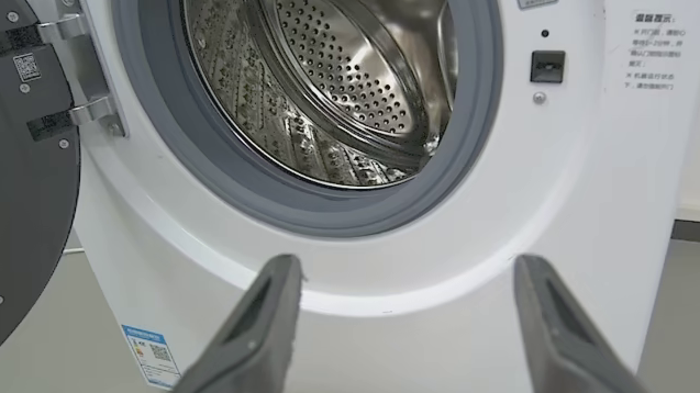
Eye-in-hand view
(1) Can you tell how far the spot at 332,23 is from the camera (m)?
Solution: It's about 0.814 metres away.
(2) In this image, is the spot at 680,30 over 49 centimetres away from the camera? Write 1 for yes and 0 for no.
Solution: 0
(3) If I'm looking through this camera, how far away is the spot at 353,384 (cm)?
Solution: Around 59.0 centimetres.
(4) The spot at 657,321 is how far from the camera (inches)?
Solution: Around 31.2 inches.
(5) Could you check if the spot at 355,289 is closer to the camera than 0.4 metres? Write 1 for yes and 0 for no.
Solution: 0
